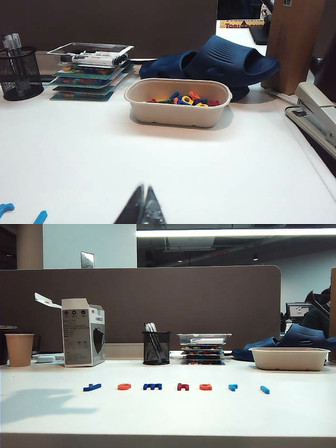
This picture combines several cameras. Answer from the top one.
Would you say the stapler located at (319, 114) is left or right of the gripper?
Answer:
Right.
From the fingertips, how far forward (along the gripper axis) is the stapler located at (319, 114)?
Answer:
0.258 metres.
